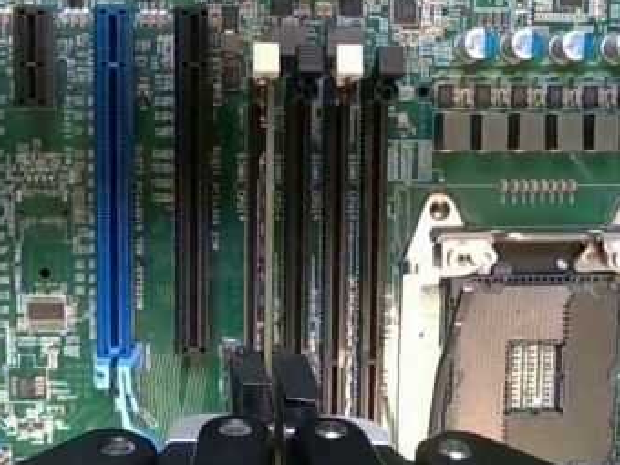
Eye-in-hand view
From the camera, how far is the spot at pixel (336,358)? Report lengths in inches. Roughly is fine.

8 in

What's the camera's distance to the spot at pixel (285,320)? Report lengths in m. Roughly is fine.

0.20 m

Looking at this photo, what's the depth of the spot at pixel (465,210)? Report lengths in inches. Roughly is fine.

8 in

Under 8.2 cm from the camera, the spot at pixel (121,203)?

nope

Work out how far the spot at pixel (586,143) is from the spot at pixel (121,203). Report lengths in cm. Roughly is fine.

13 cm

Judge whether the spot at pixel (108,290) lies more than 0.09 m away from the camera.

yep

